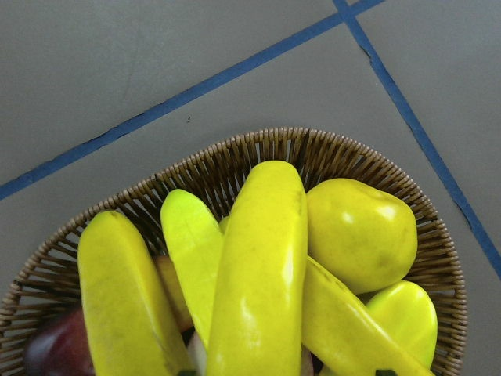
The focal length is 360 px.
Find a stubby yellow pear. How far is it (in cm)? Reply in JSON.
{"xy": [360, 235], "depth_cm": 20.4}
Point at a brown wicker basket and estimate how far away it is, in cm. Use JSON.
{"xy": [353, 157], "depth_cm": 25.0}
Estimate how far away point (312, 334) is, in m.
0.179
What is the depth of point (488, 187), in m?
0.292
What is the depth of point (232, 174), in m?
0.260
